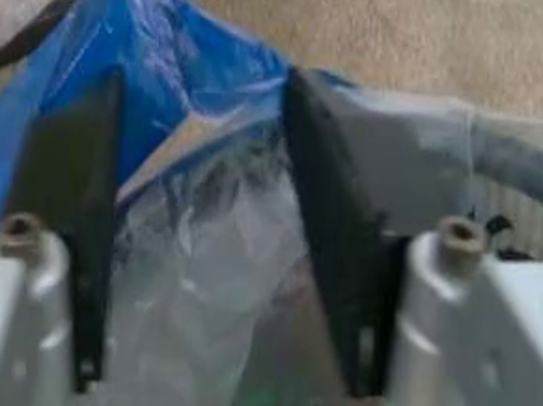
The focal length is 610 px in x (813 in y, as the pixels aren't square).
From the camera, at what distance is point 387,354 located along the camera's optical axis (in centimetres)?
10.4

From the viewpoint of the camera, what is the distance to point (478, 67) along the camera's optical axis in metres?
0.756

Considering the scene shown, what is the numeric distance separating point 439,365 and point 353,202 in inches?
0.88

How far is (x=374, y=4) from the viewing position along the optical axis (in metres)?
0.712

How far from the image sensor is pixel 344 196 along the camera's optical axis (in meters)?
0.108

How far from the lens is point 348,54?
67.1cm

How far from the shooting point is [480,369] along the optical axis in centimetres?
8.9

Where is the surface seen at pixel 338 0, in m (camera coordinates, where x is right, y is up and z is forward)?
(0.075, 0.170, 0.688)

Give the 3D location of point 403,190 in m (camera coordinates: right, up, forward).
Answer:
(0.021, 0.002, 0.105)

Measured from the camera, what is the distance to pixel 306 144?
12.7 centimetres

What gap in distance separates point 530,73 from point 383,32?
0.672 feet

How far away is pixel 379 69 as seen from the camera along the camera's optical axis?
2.249 ft

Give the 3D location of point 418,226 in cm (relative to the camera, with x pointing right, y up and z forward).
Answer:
(2.2, -0.2, 9.9)

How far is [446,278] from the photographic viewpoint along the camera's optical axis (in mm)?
94
